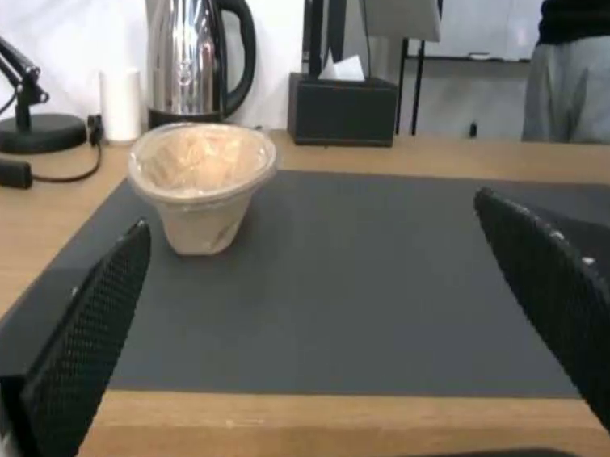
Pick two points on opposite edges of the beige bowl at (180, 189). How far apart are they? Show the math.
Actual size ~ 10.1 cm
Edges: (134, 189), (256, 189)
Apparent size = 256 - 134 = 122 px
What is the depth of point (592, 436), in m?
0.207
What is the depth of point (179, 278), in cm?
32.6
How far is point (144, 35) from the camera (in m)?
0.834
